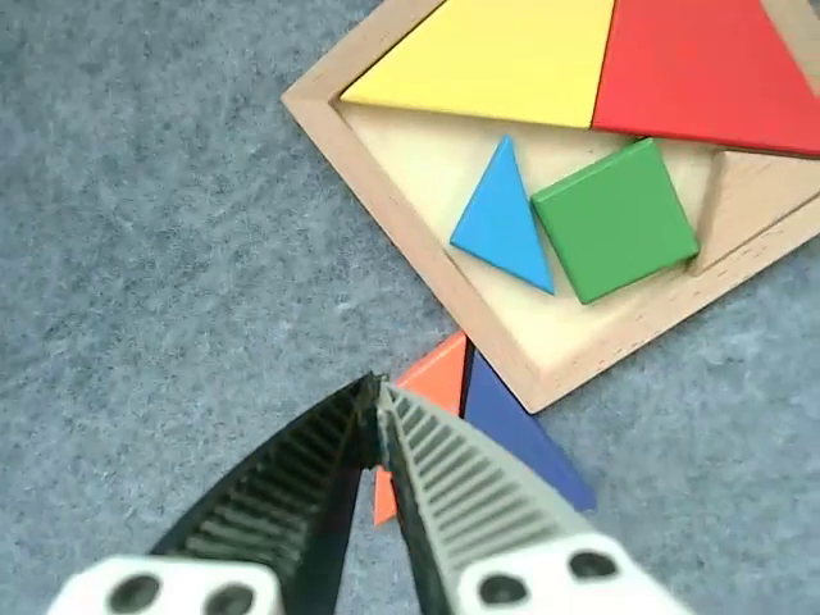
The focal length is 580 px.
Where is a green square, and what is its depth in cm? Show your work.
Pixel: (613, 218)
Opposite edges: (590, 166), (643, 277)
Apparent size = √((643 − 590)² + (277 − 166)²) = 123 px
True size ≈ 3.5 cm
Depth = focal length × true size / apparent size = 580 × 3.5 / 123 = 16.5 cm
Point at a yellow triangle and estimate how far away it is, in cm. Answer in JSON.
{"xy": [522, 60], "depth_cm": 15.2}
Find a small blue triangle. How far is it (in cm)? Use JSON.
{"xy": [496, 231], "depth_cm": 16.6}
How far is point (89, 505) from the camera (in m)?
0.216
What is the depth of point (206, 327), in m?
0.191
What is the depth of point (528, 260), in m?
0.167
